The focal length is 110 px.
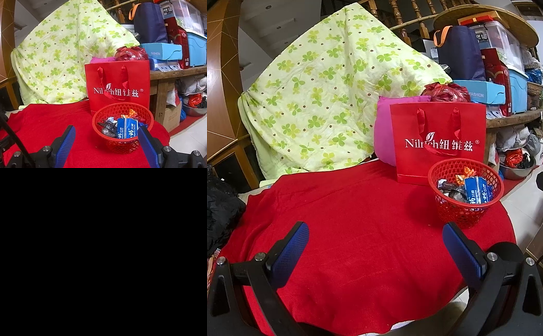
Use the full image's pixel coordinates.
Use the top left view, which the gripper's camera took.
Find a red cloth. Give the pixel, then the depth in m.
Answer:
(46, 132), 0.593 m

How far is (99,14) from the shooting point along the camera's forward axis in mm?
1016

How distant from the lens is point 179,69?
2.146ft

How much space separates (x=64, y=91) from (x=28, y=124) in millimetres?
534

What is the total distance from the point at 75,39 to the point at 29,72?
673mm

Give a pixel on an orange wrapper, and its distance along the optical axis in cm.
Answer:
(132,113), 46.1 cm

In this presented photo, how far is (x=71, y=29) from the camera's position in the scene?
117.5cm

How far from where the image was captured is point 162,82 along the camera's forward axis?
2.132 feet

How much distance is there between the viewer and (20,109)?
927mm

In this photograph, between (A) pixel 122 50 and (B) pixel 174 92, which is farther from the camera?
(B) pixel 174 92

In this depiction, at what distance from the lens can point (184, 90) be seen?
0.948 meters

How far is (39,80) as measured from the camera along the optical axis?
3.704 feet

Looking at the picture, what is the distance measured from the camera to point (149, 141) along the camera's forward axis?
84 mm

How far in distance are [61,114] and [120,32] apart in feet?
2.680

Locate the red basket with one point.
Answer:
[104,114]

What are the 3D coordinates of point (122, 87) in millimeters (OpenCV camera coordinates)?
(95, 18, 530)

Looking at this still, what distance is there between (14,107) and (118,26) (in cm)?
142.4

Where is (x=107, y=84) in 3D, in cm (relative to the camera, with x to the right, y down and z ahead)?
(2.1, 0.1, 57.6)

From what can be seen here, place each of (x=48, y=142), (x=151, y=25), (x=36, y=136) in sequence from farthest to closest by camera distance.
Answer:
(x=151, y=25), (x=36, y=136), (x=48, y=142)

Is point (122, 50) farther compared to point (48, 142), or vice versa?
point (122, 50)

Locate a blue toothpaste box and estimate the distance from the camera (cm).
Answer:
[127,130], 34.6 cm
